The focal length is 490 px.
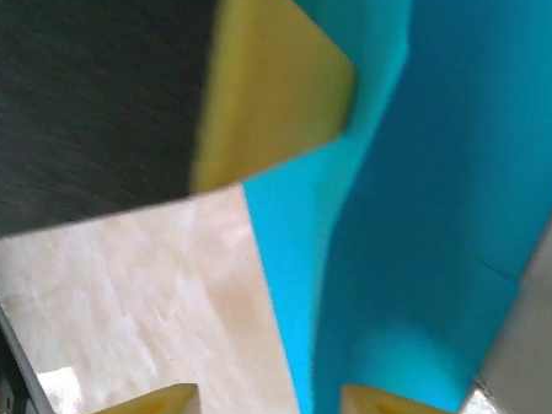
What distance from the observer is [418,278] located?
10.8 centimetres

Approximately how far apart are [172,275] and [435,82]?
0.124 meters

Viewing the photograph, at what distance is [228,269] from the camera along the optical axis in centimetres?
16.1

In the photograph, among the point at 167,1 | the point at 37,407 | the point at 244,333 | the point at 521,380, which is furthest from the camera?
the point at 37,407

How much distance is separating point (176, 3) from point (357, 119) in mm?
57

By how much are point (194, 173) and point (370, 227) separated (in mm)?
55

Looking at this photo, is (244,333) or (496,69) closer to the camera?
(496,69)

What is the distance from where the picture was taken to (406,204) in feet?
0.358

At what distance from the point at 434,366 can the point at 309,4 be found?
97mm

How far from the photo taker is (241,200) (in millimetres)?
154

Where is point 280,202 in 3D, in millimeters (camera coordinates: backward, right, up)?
(-140, 1, 1)

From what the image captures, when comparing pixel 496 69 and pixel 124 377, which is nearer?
pixel 496 69

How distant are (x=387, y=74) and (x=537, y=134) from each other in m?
0.032

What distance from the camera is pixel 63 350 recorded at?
0.934ft

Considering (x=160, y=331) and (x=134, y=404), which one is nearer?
(x=134, y=404)

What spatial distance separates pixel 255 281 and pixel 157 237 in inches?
2.40

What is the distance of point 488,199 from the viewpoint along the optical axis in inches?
3.80

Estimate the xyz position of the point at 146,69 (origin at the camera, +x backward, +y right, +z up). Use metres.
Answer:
(-0.067, -0.018, 0.019)

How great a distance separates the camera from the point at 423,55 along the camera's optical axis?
106mm

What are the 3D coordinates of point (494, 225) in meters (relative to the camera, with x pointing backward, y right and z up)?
(-0.096, 0.043, -0.004)

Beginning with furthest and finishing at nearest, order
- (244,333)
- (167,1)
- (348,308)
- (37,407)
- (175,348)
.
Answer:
(37,407)
(175,348)
(244,333)
(348,308)
(167,1)

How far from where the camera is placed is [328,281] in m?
0.121

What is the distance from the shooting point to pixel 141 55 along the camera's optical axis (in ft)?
0.218
